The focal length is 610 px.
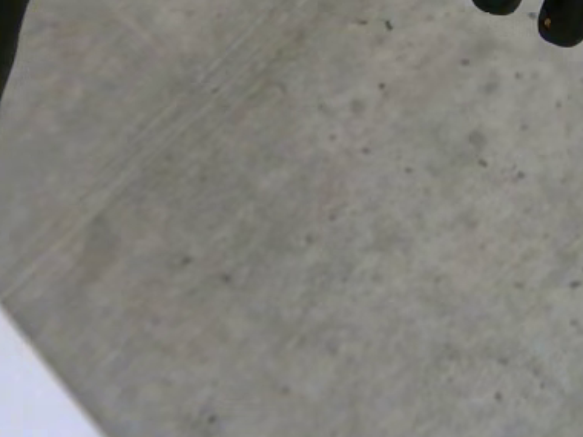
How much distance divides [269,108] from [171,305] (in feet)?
0.634

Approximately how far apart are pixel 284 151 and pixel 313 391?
8.04 inches

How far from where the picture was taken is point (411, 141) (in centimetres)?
51.2

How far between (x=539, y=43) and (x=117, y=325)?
44.0 centimetres

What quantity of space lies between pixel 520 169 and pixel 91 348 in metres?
0.400

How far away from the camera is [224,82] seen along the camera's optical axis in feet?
1.791

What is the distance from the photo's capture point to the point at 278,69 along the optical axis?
1.767ft

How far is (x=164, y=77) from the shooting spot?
556 mm

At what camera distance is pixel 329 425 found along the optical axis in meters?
0.501

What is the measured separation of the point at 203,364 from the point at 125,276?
0.104 m

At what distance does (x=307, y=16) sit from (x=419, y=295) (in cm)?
26.6

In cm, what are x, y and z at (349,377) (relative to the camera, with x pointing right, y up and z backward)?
(4.7, -13.0, -50.2)

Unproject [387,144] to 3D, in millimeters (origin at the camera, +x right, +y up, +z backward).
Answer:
(82, 63, -515)

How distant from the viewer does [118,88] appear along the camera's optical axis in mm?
563

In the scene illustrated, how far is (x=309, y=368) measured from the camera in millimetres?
508

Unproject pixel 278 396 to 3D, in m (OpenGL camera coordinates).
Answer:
(-0.010, -0.147, -0.511)

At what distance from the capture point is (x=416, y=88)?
1.691 feet

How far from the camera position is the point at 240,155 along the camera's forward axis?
0.537 meters
